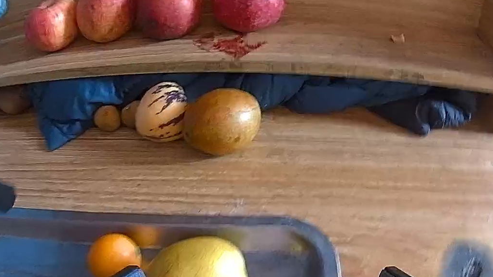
(1) Would the brownish-gold round fruit at 221,121 make it through a 3.3 inches-wide passage?
Solution: Yes
(2) Need depth of the brownish-gold round fruit at 221,121 from the camera.
Solution: Around 11.0 inches
